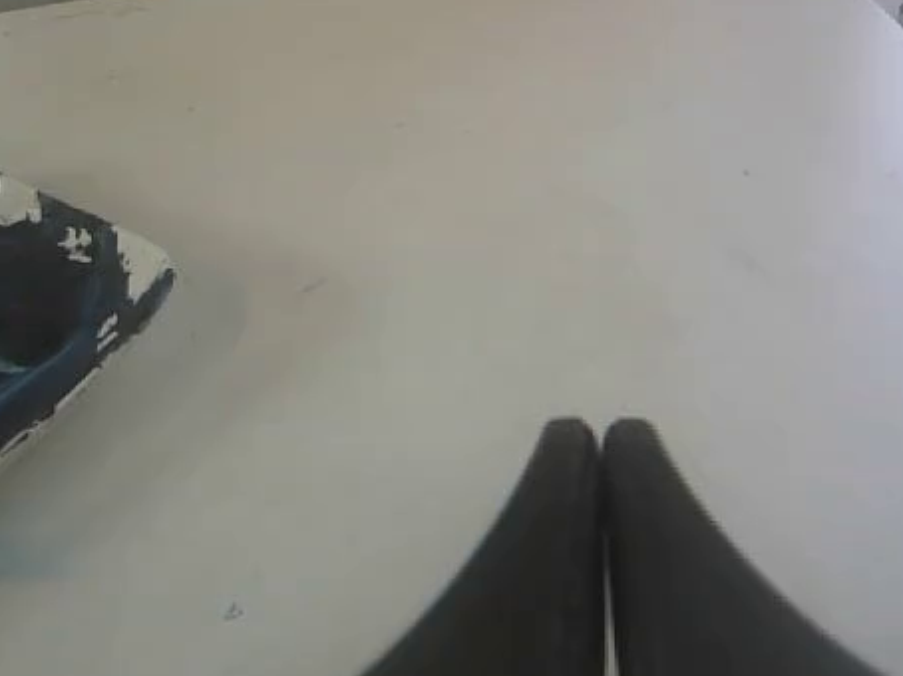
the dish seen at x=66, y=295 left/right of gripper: left
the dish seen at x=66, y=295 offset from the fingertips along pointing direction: 26.1 centimeters
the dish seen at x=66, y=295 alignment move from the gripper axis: left by 20.3 centimeters, down by 8.6 centimeters
